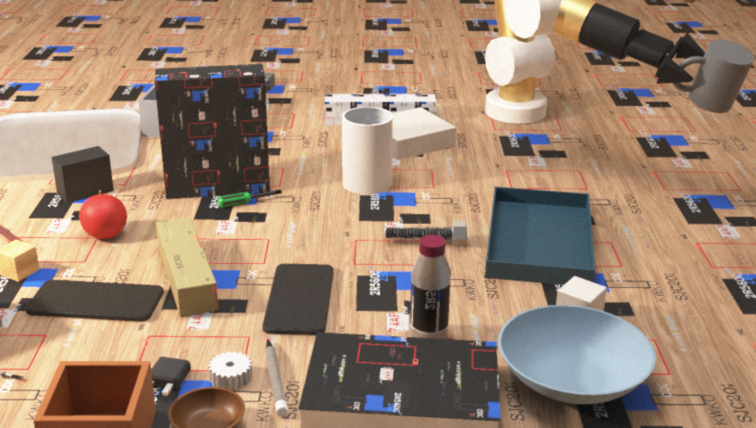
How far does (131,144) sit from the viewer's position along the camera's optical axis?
5.475 ft

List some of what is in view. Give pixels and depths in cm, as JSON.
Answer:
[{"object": "screwdriver", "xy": [242, 198], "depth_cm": 146.9}]

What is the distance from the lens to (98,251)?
134.6 cm

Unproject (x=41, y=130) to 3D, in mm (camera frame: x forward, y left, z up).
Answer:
(1721, 591, 146)

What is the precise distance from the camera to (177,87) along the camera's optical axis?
4.641 ft

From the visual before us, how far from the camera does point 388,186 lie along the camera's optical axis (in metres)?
1.529

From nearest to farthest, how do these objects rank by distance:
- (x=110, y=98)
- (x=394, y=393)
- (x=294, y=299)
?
1. (x=394, y=393)
2. (x=294, y=299)
3. (x=110, y=98)

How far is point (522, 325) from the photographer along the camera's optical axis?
113.7 centimetres

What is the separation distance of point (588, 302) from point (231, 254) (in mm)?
488

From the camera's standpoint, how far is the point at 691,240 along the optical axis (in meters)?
1.394

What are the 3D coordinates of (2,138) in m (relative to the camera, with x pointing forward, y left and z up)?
(1.687, 0.647, 0.130)

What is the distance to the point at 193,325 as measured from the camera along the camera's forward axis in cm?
118.8

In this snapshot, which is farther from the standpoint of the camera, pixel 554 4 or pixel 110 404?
pixel 554 4

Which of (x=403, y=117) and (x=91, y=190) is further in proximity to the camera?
(x=403, y=117)

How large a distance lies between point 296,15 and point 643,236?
1.263 meters

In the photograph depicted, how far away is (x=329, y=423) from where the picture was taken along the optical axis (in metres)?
1.002

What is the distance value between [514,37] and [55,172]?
2.668 ft

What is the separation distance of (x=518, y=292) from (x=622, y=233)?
0.783 ft
